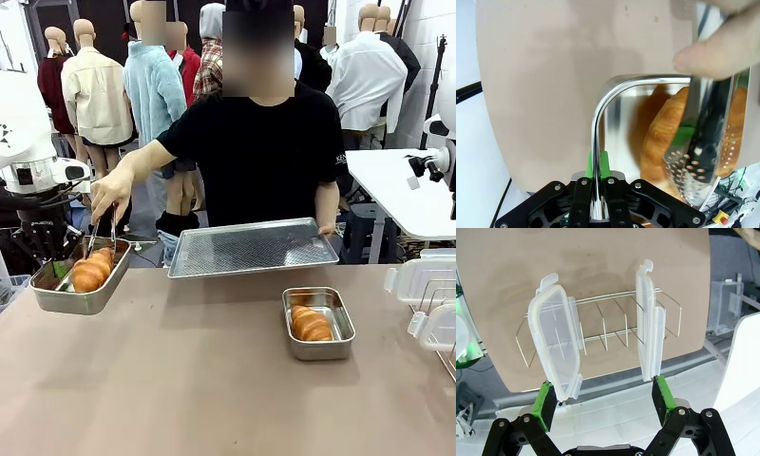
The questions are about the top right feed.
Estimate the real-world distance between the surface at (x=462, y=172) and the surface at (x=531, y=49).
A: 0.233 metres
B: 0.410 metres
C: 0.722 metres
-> C
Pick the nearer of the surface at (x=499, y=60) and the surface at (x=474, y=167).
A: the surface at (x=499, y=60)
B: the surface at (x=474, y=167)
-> A
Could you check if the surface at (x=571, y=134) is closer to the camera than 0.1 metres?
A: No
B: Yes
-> A
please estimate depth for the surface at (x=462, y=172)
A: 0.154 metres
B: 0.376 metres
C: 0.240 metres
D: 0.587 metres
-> D
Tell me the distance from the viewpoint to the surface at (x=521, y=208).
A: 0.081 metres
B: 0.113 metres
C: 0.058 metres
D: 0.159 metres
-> A
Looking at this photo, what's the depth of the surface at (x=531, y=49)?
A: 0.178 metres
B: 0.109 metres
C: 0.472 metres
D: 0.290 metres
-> D
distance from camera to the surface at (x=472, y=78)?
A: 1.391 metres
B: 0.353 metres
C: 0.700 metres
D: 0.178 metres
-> C
